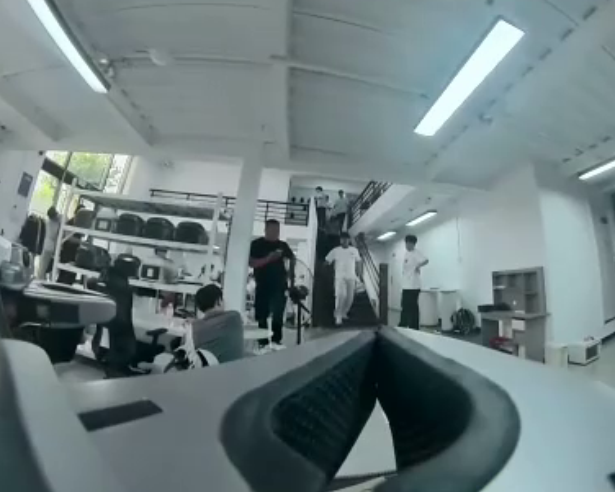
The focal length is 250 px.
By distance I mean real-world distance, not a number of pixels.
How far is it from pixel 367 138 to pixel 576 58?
2255 millimetres

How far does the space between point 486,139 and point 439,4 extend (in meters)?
1.840

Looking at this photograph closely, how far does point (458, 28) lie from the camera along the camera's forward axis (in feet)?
3.414

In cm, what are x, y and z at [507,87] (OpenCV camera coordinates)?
(168.6, -138.4, 137.9)

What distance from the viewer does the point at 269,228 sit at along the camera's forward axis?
10.077 ft

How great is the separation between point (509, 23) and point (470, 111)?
1.365 m

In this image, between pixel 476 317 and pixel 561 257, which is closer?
pixel 561 257

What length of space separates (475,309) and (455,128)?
2904mm

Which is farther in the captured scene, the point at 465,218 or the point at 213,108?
the point at 465,218

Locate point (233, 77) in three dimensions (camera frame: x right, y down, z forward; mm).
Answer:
(-754, -1457, 1958)

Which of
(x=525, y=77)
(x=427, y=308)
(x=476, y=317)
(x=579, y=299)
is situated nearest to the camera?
(x=525, y=77)

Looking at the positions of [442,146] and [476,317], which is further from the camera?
[476,317]

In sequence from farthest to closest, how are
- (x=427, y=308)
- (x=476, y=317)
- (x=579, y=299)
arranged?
(x=427, y=308)
(x=476, y=317)
(x=579, y=299)

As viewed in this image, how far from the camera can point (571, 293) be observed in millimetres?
1991

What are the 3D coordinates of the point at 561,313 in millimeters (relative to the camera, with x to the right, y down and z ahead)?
(2972, 997, 1968)

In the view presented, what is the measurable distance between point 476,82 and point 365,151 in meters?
1.924

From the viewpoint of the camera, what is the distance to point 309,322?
4.760 meters

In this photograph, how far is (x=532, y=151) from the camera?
2137 millimetres

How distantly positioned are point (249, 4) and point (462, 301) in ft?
15.554

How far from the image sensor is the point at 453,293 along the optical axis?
3.764 meters

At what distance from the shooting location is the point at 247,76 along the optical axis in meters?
1.922

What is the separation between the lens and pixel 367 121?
7.721 feet

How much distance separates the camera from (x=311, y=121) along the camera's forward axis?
250.4cm
